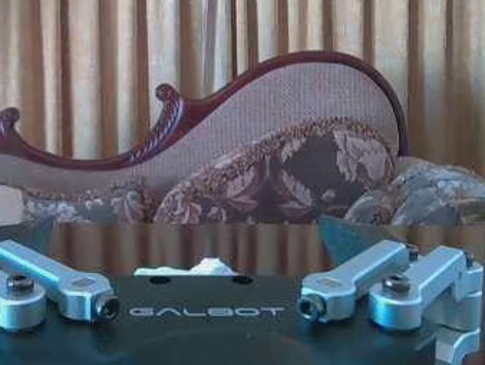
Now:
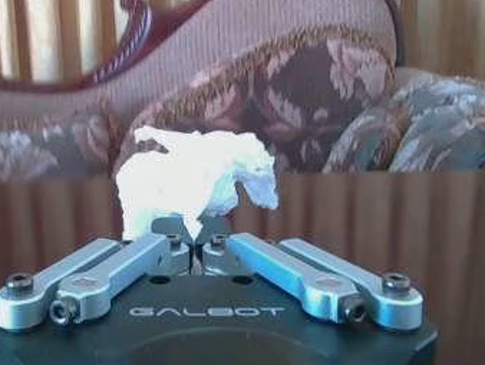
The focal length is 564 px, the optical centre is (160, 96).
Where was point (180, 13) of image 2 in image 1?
[207, 104]
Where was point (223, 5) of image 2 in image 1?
[244, 97]
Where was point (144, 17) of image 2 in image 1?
[176, 107]
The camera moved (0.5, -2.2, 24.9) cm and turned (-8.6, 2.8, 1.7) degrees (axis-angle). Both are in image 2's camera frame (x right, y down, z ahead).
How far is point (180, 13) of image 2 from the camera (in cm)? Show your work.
Same point in image 1: (207, 104)
Lens distortion: small
Without the rotation = (207, 104) rotated by (8.6, -2.8, -1.7) degrees = (179, 18)
Shift in y = 18 - 13 = 5 px, too small to triangulate
Depth by eye ≈ 170.1 cm
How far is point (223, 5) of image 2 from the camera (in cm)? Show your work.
Same point in image 1: (244, 97)
Lens distortion: small
Without the rotation = (244, 97) rotated by (8.6, -2.8, -1.7) degrees = (215, 10)
Shift in x = 215 - 223 = -8 px, too small to triangulate
Depth by eye ≈ 165.2 cm
